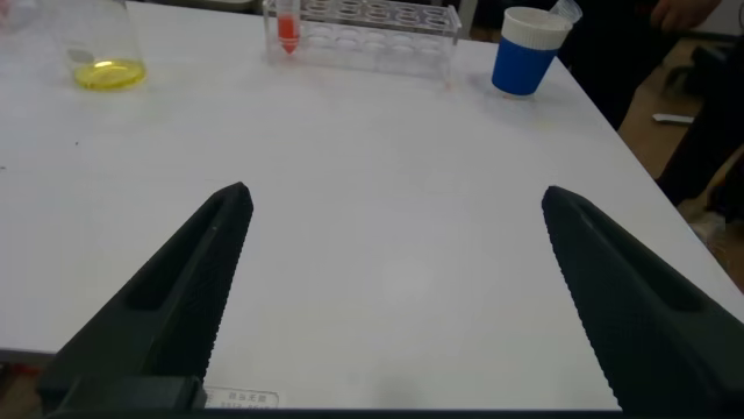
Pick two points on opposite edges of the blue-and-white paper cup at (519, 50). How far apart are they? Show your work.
Actual span ≈ 6.4 cm
Edge pixels: (499, 46), (554, 57)
Span in the image = √((554 − 499)² + (57 − 46)²) = 56 px
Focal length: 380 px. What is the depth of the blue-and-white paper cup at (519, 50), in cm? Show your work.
Depth = focal length × actual span ÷ span in the image = 380 × 6.4 ÷ 56 = 43.4 cm
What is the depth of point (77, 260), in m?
0.26
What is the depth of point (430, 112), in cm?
44.2
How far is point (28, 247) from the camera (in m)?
0.26
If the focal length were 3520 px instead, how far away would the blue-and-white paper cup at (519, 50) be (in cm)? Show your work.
Depth = focal length × actual span ÷ span in the image = 3520 × 6.4 ÷ 56 = 402.3 cm
